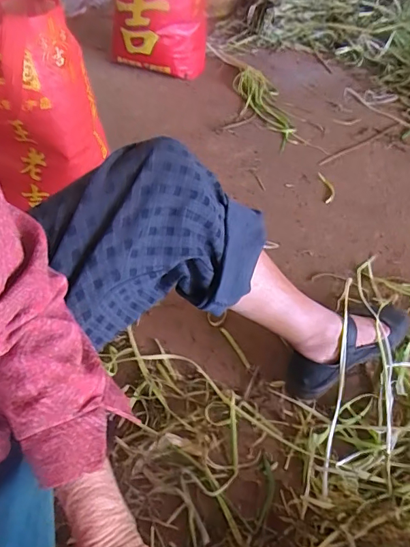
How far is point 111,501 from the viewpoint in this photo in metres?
0.292

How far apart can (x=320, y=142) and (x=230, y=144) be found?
0.219 metres

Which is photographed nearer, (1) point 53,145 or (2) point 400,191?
(1) point 53,145

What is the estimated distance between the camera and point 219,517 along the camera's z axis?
0.559 meters

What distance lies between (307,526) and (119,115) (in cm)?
119.9

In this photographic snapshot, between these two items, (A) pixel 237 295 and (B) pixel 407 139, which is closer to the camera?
(A) pixel 237 295

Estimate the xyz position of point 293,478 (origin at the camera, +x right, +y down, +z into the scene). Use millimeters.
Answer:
(116, 271, 598)

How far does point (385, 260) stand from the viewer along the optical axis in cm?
84.6

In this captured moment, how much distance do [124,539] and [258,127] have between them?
1.029m

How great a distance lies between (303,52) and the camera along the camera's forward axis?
144.2 cm

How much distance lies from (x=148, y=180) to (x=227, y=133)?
2.411 feet

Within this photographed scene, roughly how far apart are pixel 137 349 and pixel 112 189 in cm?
34.3

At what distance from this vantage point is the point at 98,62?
1331 mm

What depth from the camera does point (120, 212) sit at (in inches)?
16.63

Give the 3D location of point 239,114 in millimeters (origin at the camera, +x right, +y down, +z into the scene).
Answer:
(90, -422, 1171)

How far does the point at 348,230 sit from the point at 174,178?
55.0cm

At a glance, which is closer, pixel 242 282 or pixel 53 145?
pixel 242 282

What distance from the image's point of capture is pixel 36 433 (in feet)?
0.971

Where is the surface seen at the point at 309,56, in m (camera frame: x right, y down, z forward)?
(0.334, -0.695, 1.422)

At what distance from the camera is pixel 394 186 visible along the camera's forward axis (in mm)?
997

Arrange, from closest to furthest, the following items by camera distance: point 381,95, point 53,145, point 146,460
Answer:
point 146,460, point 53,145, point 381,95

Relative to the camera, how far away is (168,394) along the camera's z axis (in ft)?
2.170

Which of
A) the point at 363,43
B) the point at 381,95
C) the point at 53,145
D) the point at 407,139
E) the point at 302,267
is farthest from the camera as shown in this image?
the point at 363,43
